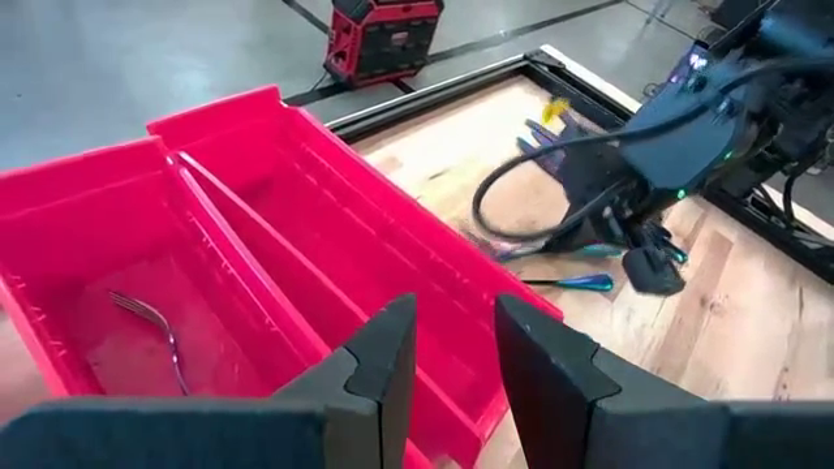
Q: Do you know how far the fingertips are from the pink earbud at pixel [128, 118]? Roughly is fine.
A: pink earbud not found
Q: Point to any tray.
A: [430, 282]
